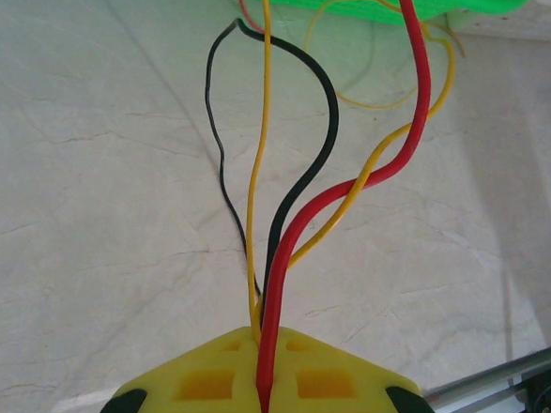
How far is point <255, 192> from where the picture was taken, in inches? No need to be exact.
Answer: From the viewpoint of this photo, point <255, 192> is 11 in away.
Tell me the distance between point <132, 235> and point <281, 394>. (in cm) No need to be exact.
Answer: In the real scene, point <132, 235> and point <281, 394> are separated by 20 cm, point to point.
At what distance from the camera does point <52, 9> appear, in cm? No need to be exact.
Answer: Seen from the camera, point <52, 9> lies at a depth of 22 cm.
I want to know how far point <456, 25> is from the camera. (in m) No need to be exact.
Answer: Measured from the camera, point <456, 25> is 0.37 m away.
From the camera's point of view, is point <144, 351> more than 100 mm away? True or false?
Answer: True.
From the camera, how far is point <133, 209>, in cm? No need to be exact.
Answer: Along the camera's viewing axis, point <133, 209> is 24 cm out.
